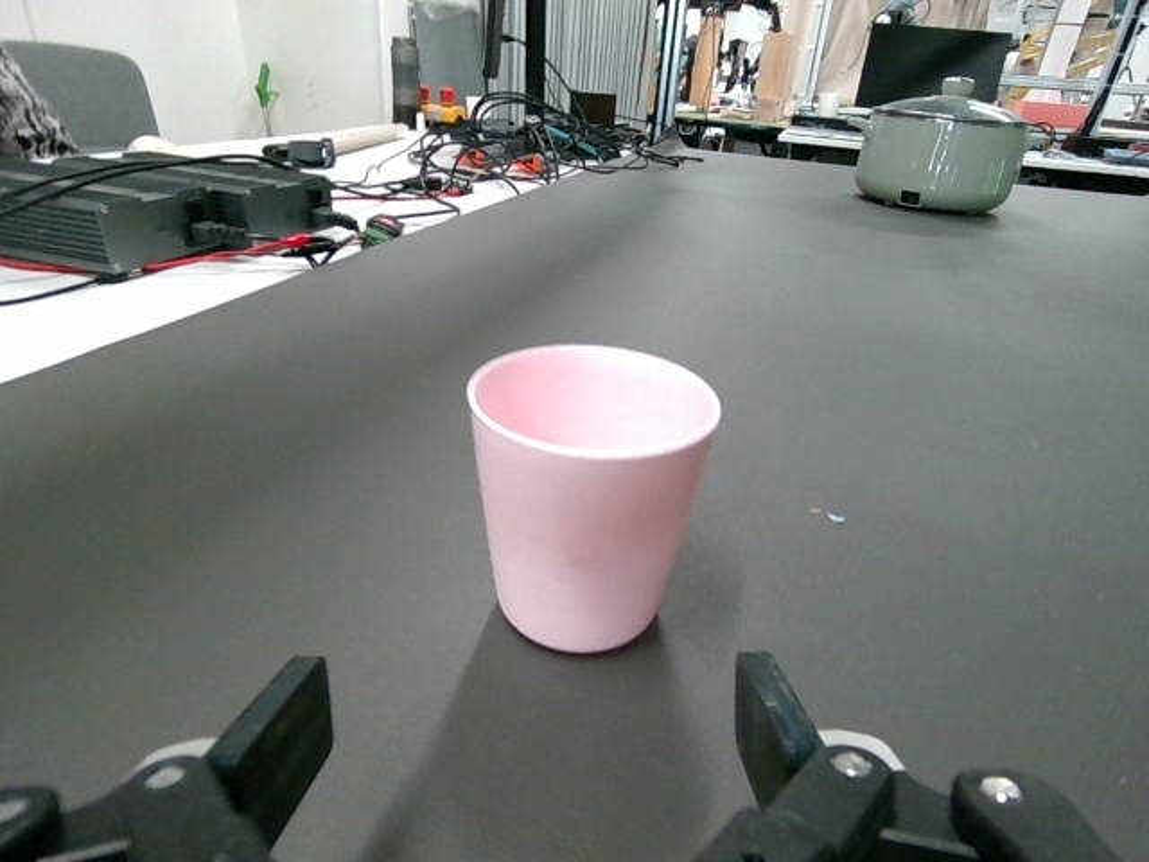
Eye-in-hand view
Lengthwise, the pink cup comes in at around 101mm.
The true width of the pink cup is 65mm.
The camera is separated from the pot by 1046mm.
